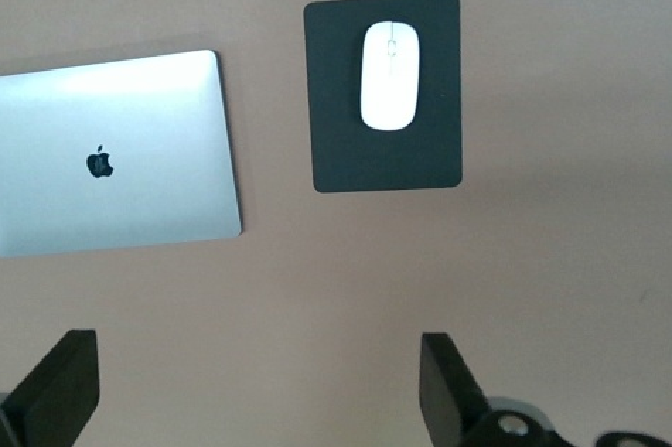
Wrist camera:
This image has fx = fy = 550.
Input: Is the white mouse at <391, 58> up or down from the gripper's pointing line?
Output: up
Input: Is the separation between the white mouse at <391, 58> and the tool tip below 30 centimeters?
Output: nope
